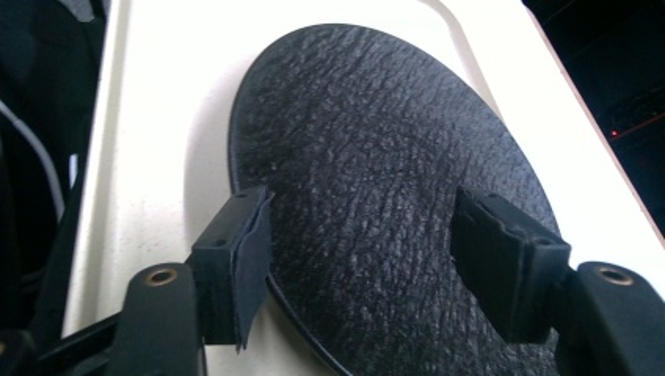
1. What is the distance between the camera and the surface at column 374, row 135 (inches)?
About 7.1 in.
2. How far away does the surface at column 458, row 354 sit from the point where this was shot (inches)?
About 5.7 in.
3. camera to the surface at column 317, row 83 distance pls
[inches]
About 6.6 in.
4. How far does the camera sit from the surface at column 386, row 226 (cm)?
About 15.9 cm.
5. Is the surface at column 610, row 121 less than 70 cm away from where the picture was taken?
Nope.
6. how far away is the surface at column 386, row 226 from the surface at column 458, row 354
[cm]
About 6.2 cm.
